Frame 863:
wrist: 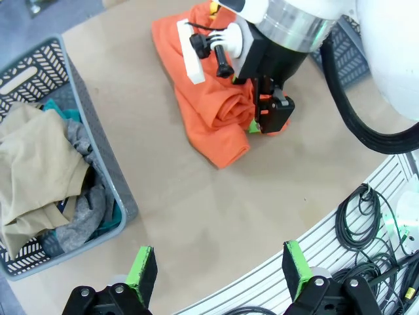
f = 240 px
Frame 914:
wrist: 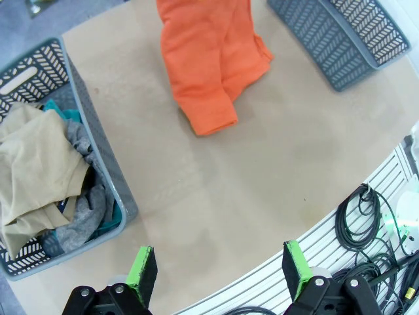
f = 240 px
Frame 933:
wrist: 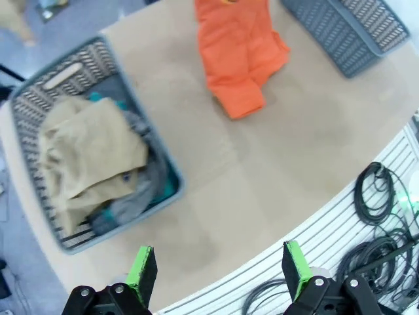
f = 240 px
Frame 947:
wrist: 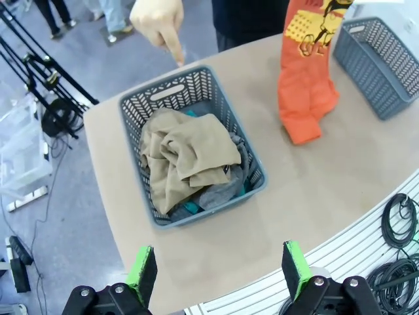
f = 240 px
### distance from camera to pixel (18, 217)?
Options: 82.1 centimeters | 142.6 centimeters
142.6 centimeters

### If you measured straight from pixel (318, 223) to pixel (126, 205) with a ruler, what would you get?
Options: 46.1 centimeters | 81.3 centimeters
46.1 centimeters

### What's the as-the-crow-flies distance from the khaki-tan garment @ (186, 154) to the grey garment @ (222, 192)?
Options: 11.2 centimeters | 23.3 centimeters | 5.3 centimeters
11.2 centimeters

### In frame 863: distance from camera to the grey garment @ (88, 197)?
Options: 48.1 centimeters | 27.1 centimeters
27.1 centimeters

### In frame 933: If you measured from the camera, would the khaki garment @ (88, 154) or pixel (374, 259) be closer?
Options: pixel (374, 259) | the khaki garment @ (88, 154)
the khaki garment @ (88, 154)

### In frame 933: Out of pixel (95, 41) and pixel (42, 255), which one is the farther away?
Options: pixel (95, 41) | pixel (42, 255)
pixel (42, 255)

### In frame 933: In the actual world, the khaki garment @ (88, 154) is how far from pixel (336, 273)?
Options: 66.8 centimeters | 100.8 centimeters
66.8 centimeters

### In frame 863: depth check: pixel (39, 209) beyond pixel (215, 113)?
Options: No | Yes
No

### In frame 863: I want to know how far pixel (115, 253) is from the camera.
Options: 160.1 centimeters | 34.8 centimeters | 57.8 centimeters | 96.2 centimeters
34.8 centimeters

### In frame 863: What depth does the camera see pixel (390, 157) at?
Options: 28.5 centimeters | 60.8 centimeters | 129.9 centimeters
60.8 centimeters

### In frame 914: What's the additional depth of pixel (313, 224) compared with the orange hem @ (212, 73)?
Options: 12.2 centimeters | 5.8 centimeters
5.8 centimeters

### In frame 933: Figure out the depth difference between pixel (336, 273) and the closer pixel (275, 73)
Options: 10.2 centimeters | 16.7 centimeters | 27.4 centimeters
10.2 centimeters

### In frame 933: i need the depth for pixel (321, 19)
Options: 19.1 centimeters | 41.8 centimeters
41.8 centimeters

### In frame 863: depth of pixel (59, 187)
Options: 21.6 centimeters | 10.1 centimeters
21.6 centimeters

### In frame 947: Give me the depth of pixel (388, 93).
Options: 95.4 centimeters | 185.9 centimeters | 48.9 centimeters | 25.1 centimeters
48.9 centimeters

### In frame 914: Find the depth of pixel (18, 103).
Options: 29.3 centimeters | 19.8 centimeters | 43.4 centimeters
29.3 centimeters

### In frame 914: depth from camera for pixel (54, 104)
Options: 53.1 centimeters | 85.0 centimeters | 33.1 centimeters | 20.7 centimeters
33.1 centimeters

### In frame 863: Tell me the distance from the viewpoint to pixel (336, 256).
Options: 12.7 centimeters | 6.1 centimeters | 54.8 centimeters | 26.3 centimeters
54.8 centimeters

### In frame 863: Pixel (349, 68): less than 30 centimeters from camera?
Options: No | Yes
No

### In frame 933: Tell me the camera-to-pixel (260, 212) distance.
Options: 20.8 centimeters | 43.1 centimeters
43.1 centimeters

